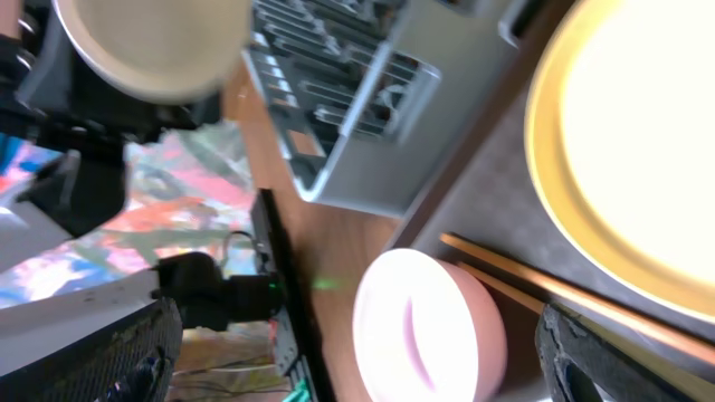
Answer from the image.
1. I want to know the distance between the gripper fingertips and the grey dish rack at [375, 70]. Answer in cm. Tell me briefly.
Looks like 16.9 cm.
2. Is the yellow plate at [619, 154] at a distance of less than 37 cm from the tips of the gripper fingers?
Yes
3. Q: lateral offset of the white bowl at [428, 327] from the end effector's fingertips. Answer in cm. Reply in plain English.
Roughly 5.8 cm to the right for the white bowl at [428, 327].
4. I need the approach-axis distance from the fingertips to the white bowl at [428, 327]. Answer in cm. Tell me briefly.
Around 14.7 cm forward.
